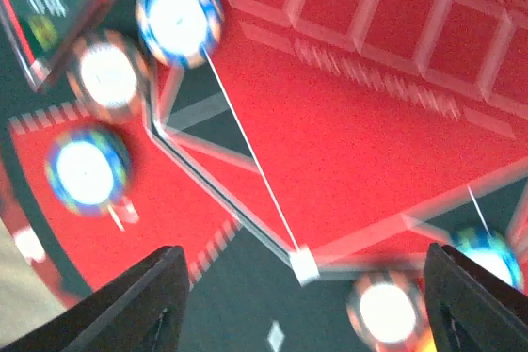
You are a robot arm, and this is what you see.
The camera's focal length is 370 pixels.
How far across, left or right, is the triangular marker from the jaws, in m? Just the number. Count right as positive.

-0.14

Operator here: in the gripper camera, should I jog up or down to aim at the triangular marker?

up

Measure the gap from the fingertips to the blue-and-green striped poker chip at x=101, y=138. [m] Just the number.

0.15

